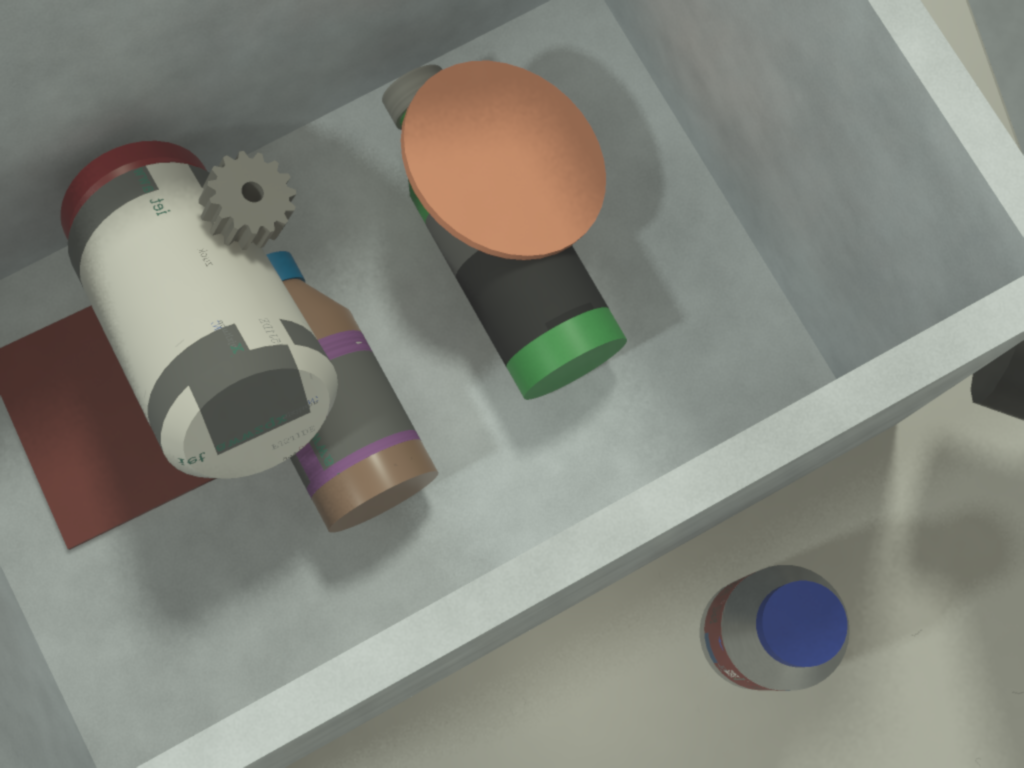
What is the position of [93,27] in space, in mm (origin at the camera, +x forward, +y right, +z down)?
(483, -143, -122)

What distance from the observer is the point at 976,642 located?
0.595 meters

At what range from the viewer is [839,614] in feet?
1.628

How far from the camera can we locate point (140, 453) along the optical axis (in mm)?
604

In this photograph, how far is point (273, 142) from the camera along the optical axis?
2.091 ft

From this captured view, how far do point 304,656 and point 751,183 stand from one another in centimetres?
27.3

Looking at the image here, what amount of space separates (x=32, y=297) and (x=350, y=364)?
15.9cm

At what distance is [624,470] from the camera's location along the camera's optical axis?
0.607m

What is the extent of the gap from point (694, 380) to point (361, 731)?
0.206m

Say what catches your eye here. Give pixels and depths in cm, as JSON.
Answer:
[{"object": "coaster", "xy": [503, 160], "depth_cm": 58.0}, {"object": "gear", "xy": [247, 200], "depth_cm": 53.3}]

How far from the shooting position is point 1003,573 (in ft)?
1.973

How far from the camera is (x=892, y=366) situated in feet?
1.293

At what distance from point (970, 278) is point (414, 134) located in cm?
23.1

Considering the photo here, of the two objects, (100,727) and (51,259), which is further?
(51,259)

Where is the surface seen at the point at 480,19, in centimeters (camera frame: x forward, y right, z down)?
(63.3, -1.4, -16.4)

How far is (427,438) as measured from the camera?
0.609 metres

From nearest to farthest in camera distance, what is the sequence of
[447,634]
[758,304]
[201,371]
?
[447,634], [201,371], [758,304]

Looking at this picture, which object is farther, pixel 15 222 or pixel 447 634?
pixel 15 222
